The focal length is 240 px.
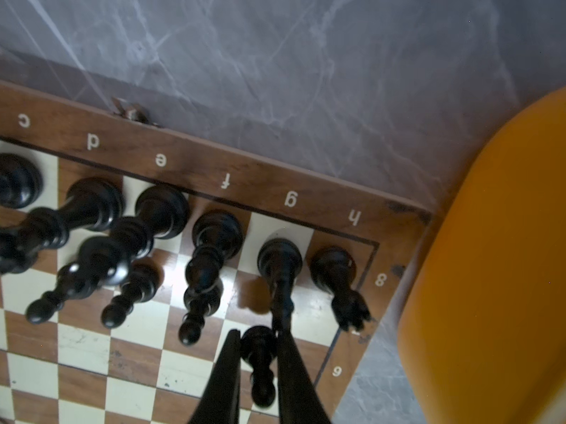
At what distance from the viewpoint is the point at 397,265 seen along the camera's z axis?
104mm

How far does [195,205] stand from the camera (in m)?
0.09

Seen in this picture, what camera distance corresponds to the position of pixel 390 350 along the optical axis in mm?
140

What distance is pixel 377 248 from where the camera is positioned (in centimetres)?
10.1

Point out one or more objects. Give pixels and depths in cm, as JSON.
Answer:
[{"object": "black pawn", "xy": [260, 361], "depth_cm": 8.3}]

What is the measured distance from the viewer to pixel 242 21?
0.09 m

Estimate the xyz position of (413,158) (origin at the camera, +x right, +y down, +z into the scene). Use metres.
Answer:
(0.054, -0.022, 0.106)

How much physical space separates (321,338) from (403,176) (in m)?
0.08

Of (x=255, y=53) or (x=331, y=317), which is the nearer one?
(x=255, y=53)

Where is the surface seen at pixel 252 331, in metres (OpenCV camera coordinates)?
(-0.012, 0.042, 0.089)

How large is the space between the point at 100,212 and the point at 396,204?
4.30 inches

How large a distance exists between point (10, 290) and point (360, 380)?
18.6 centimetres

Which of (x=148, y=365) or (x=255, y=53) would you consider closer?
(x=255, y=53)

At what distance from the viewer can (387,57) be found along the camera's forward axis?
0.09 m

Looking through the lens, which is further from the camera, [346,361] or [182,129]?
[346,361]

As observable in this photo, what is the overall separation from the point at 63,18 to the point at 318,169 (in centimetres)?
11.3

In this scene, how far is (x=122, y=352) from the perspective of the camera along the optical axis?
11.2cm

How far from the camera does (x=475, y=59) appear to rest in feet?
0.32
